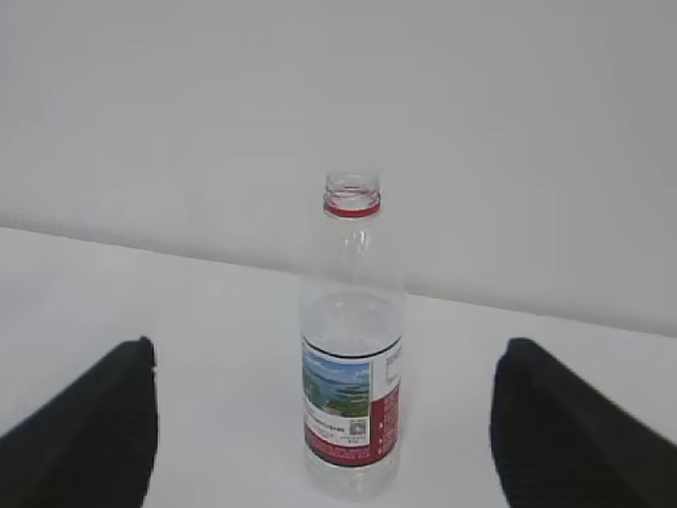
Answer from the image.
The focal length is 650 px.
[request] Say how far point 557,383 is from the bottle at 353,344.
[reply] It's about 276 mm.
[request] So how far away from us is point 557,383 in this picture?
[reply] Approximately 98 mm.
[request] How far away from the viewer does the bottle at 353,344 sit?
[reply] About 372 mm from the camera.
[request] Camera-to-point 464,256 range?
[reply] It's roughly 628 mm from the lens.
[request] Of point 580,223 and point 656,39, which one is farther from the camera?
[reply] Point 580,223 is more distant.
